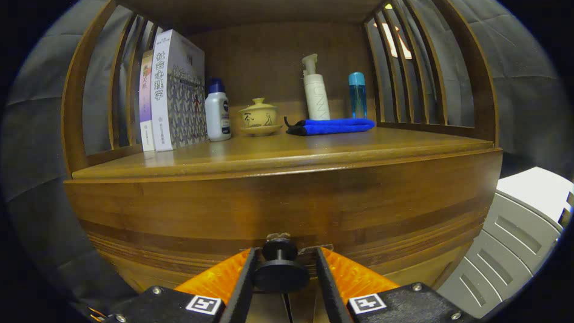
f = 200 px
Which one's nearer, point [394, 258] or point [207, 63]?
point [394, 258]
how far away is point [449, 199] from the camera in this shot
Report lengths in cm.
14.2 centimeters
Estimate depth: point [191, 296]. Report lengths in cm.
6.2 centimeters
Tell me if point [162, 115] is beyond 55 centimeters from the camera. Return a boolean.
false
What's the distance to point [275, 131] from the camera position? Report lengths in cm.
37.1 centimeters
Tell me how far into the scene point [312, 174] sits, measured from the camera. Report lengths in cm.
13.7 centimeters
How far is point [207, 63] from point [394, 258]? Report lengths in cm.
58.0 centimeters
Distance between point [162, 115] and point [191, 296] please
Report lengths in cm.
29.1 centimeters
